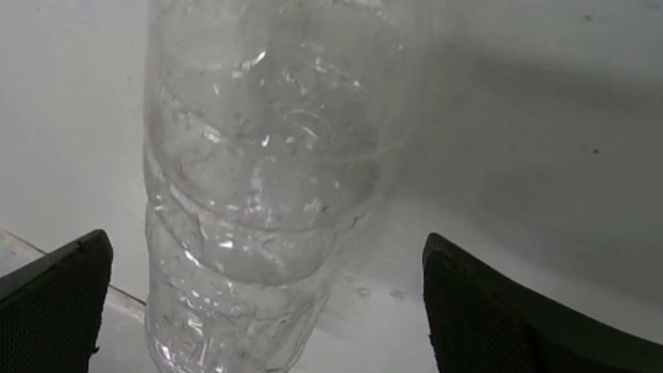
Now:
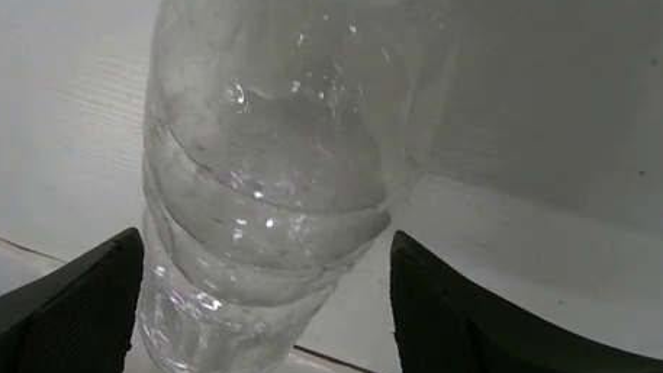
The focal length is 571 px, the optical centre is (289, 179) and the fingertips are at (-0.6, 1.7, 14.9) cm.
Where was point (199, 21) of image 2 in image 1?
out of view
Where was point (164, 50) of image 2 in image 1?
[161, 10]
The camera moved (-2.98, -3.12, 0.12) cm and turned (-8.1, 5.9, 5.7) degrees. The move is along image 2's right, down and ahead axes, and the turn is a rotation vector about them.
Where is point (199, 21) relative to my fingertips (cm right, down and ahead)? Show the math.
Same point in image 1: out of view, so can't triangulate
Depth ≈ 14.8 cm
Right of the camera = (x - centre x) · depth / focal length = (199 - 289) · 14.8 / 571 = -2.3 cm
Down from the camera = (y - centre y) · depth / focal length = (21 - 179) · 14.8 / 571 = -4.1 cm
From the fingertips = (right, down, depth) - fingertips = (-2.3, -4.1, 14.8) - (-0.6, 1.7, 14.9) = (-1.7, -5.8, -0.1) cm
Between the fingers? no
